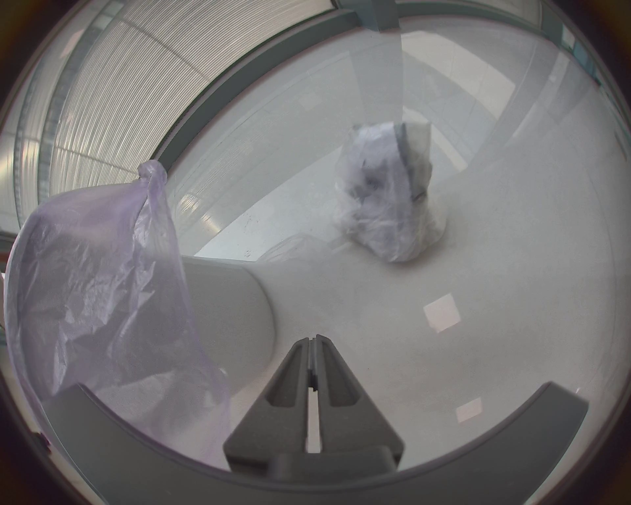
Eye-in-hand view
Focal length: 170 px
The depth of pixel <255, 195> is 0.23 meters.
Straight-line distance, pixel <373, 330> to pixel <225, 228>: 0.25 meters.
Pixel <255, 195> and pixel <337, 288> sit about 0.17 meters from each other.
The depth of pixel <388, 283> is 0.16 meters.
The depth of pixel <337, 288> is 0.18 meters.
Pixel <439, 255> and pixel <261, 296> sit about 0.20 meters from each other.
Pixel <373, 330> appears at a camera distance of 0.16 meters.
